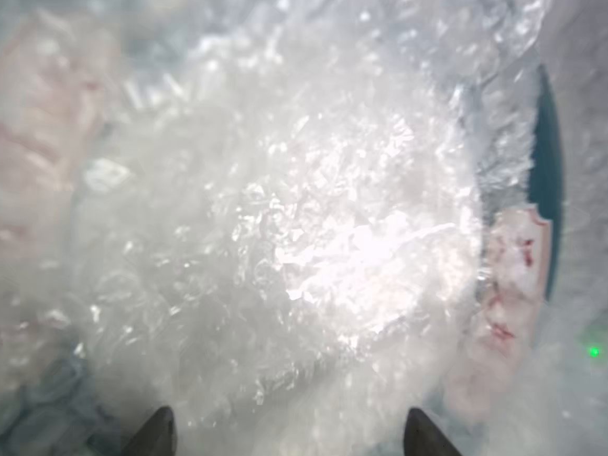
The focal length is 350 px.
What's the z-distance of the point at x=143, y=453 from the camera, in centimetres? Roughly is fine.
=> About 7 centimetres.
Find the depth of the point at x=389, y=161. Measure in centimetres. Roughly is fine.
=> Roughly 11 centimetres.
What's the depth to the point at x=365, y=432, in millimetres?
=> Looks like 133 millimetres.
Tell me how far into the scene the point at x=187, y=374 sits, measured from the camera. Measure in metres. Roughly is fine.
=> Roughly 0.10 metres.
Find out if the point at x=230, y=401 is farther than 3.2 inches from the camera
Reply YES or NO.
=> YES
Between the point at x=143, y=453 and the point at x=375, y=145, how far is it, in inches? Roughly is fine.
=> I'd say 4 inches.
